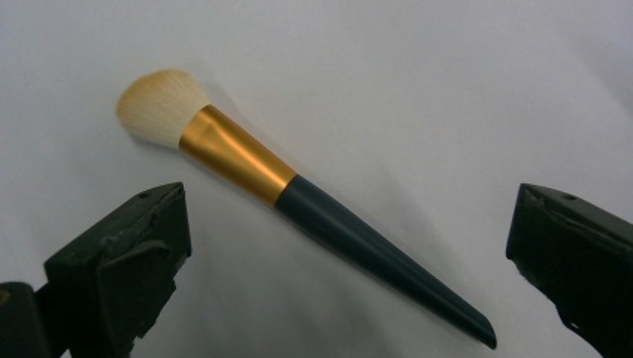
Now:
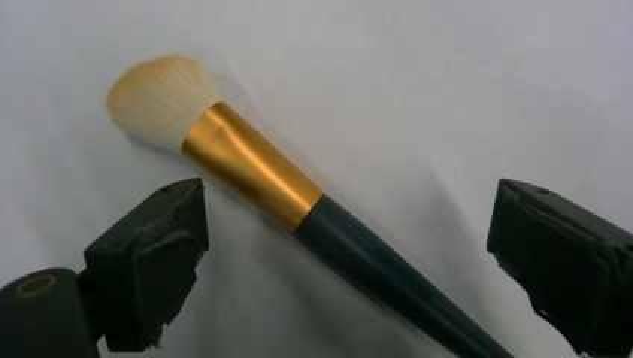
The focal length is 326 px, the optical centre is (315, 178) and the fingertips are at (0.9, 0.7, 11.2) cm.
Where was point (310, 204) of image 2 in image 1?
[286, 184]
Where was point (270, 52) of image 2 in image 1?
[250, 63]
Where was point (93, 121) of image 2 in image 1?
[103, 128]
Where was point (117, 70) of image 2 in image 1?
[123, 83]
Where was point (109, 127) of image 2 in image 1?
[117, 130]
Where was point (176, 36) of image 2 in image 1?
[170, 55]
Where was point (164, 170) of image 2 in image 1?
[162, 166]
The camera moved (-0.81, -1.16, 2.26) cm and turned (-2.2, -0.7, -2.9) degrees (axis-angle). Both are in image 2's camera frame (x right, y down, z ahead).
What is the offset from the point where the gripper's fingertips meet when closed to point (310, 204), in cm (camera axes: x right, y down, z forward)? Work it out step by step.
Match in image 1: (286, 184)
Lens distortion: small
With the camera's turn undone = (286, 184) rotated by (2.2, 0.7, 2.9) degrees = (290, 170)
Shift in y = 170 − 204 = -34 px
Pixels from centre = 170 − 178 = -8 px
Depth = (focal length × move down − pixels from centre × move ahead) / shift = (326 × (-1.16) − (-8) × 2.26) / (-34) = (-378.16 − (-18.08)) / (-34) = -360.08 / (-34) = 10.6 cm
Right of the camera = (x − centre x) × depth / focal length = (310 − 315) × 10.6 / 326 = -0.2 cm
Down from the camera = (y − centre y) × depth / focal length = (204 − 178) × 10.6 / 326 = 0.8 cm
Offset = (right, down, depth) − fingertips = (-0.2, 0.8, 10.6) − (0.9, 0.7, 11.2) = (-1.1, 0.1, -0.6) cm
Between the fingers? yes
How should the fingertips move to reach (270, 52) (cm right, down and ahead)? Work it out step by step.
Match in image 1: (250, 63)
Lens distortion: small
With the camera's turn undone = (250, 63) rotated by (2.2, 0.7, 2.9) degrees = (259, 46)
Shift in x = 259 − 270 = -11 px
Pixels from centre = 259 − 315 = -56 px
Depth = (focal length × move right − pixels from centre × move ahead) / shift = (326 × (-0.81) − (-56) × 2.26) / (-11) = (-264.06 − (-126.56)) / (-11) = -137.5 / (-11) = 12.5 cm
Right of the camera = (x − centre x) × depth / focal length = (270 − 315) × 12.5 / 326 = -1.7 cm
Down from the camera = (y − centre y) × depth / focal length = (52 − 178) × 12.5 / 326 = -4.8 cm
Offset = (right, down, depth) − fingertips = (-1.7, -4.8, 12.5) − (0.9, 0.7, 11.2) = (-2.6, -5.5, 1.3) cm
Between the fingers? no
